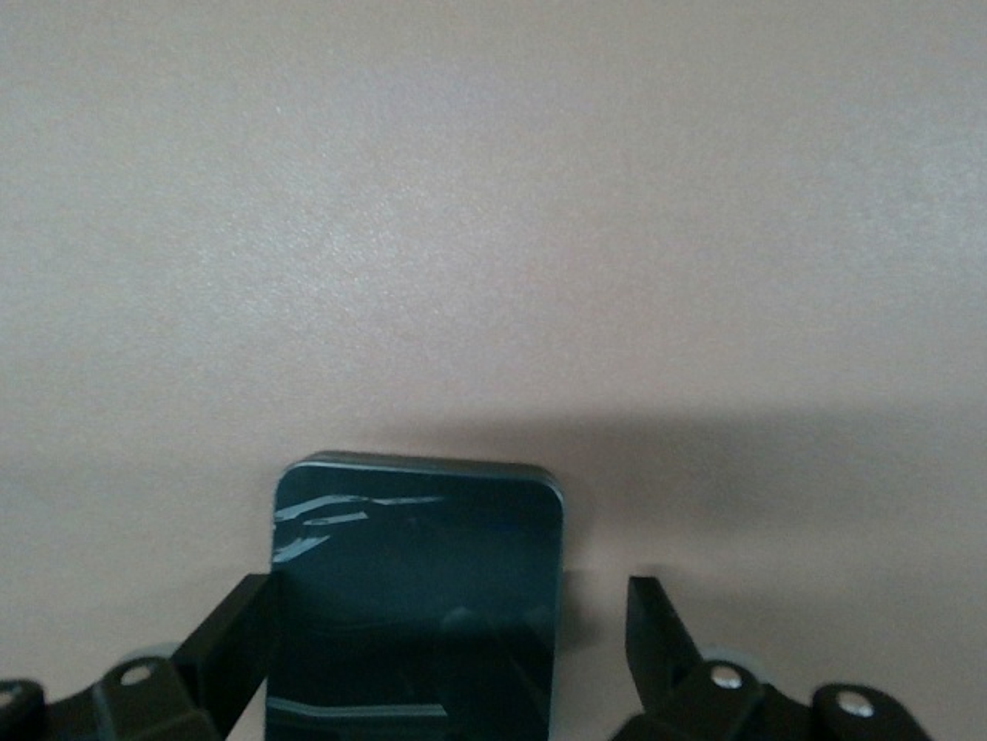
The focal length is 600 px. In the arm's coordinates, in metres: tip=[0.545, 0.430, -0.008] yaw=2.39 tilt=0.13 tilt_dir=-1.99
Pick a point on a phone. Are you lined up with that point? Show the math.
Phone: pixel (417, 602)
Where the gripper would land: (458, 590)
Error right in the picture ≈ -0.009 m
Error up in the picture ≈ 0.002 m
Picture right, in the arm's axes = (cos(yaw), sin(yaw)) = (cos(2.39), sin(2.39)) = (-0.731, 0.683)
Picture up, in the arm's axes = (-sin(yaw), cos(yaw)) = (-0.683, -0.731)
Move = error right · picture right + error up · picture up = -0.009 · (-0.731, 0.683) + 0.002 · (-0.683, -0.731) = (0.005, -0.008) m
Goal = tip + move = (0.545, 0.430) + (0.005, -0.008) = (0.550, 0.422) m
Length of the move = √(0.005² + (-0.008)²) = 0.009 m
Lined up (within 0.02 m)? 0.009 < 0.02, so yes
